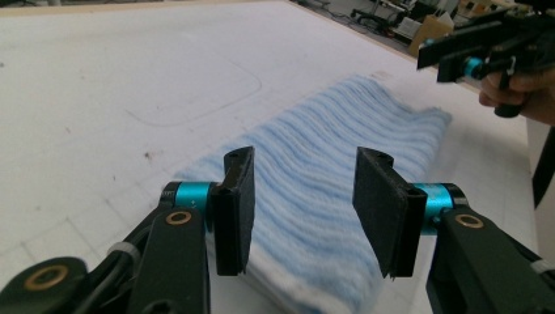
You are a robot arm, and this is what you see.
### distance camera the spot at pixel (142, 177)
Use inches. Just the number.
7

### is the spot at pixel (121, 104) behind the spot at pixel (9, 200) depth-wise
Yes

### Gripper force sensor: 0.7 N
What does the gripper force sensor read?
The gripper force sensor reads 0.7 N.

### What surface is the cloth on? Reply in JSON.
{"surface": "white tabletop"}

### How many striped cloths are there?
There is one striped cloth.

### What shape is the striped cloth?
The striped cloth is roughly rectangular.

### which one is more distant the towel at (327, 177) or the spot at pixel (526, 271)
towel at (327, 177)

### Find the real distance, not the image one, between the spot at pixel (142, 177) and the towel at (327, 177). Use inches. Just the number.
5

